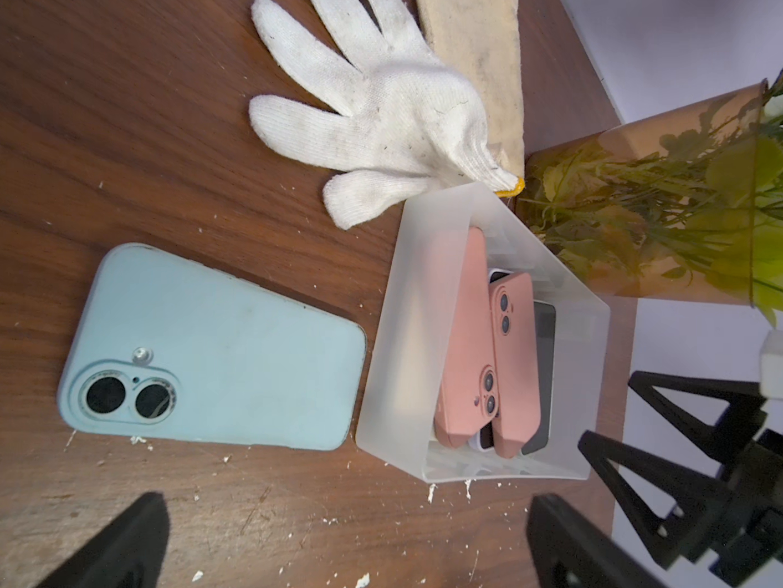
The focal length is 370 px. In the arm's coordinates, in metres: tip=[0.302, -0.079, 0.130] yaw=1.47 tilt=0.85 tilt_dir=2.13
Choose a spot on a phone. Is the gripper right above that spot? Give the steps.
Phone: at (204, 359)
Where the gripper would land: (190, 396)
Gap right in the image ≈ 0.006 m
Gap up in the image ≈ 0.016 m
Image right, in the arm's axes = (cos(yaw), sin(yaw)) = (cos(1.47), sin(1.47)) = (0.101, 0.995)
Image up, in the arm's axes = (-sin(yaw), cos(yaw)) = (-0.995, 0.101)
Move = gap right × image right + gap up × image up = 0.006 × (0.101, 0.995) + 0.016 × (-0.995, 0.101) = (-0.015, 0.008) m
Target = tip + move = (0.302, -0.079) + (-0.015, 0.008) = (0.287, -0.071) m
Length of the move = √((-0.015)² + 0.008²) = 0.017 m
Lined up (within 0.02 m)? 0.017 < 0.02, so yes
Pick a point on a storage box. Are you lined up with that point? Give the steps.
Storage box: at (395, 435)
Where the gripper would land: (190, 396)
Gap right in the image ≈ 0.112 m
Gap up in the image ≈ -0.038 m
Image right, in the arm's axes = (cos(yaw), sin(yaw)) = (cos(1.47), sin(1.47)) = (0.101, 0.995)
Image up, in the arm's axes = (-sin(yaw), cos(yaw)) = (-0.995, 0.101)
Move = gap right × image right + gap up × image up = 0.112 × (0.101, 0.995) + (-0.038) × (-0.995, 0.101) = (0.049, 0.108) m
Target = tip + move = (0.302, -0.079) + (0.049, 0.108) = (0.351, 0.029) m
Length of the move = √(0.049² + 0.108²) = 0.119 m
Lined up (within 0.02 m)? 0.119 ≥ 0.02, so no
